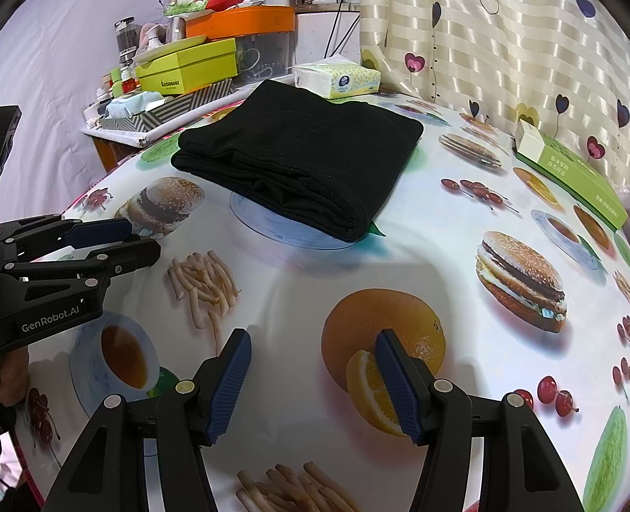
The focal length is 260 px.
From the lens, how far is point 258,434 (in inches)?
3.63

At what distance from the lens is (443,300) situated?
136mm

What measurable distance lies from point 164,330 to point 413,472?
0.474 ft

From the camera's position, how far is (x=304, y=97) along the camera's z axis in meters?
0.260

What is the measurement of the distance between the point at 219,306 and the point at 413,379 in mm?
105

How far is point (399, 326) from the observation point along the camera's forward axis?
125 millimetres

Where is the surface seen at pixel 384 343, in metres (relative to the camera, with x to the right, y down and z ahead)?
(0.029, 0.036, 0.101)

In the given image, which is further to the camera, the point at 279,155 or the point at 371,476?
the point at 279,155

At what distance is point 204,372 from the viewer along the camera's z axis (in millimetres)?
78

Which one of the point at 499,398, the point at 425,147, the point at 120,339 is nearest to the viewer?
the point at 499,398

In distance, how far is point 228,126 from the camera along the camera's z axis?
218 millimetres

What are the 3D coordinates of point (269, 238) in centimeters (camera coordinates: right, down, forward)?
(-3.0, -1.2, 16.8)

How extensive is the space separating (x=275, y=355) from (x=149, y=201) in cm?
18.6

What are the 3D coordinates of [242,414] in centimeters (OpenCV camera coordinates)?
(-3.2, 7.0, 9.8)

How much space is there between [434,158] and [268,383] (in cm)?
26.5

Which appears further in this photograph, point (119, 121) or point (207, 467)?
point (119, 121)

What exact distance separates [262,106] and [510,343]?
0.997 ft

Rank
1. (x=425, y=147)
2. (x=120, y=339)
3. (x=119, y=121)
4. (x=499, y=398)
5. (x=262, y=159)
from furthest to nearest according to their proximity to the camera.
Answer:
(x=119, y=121) → (x=425, y=147) → (x=262, y=159) → (x=120, y=339) → (x=499, y=398)

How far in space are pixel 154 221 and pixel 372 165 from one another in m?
0.178

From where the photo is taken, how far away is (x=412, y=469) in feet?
0.260

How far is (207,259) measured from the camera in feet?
0.514

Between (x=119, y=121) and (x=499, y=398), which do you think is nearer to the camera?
(x=499, y=398)

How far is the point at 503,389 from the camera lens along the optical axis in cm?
9.8
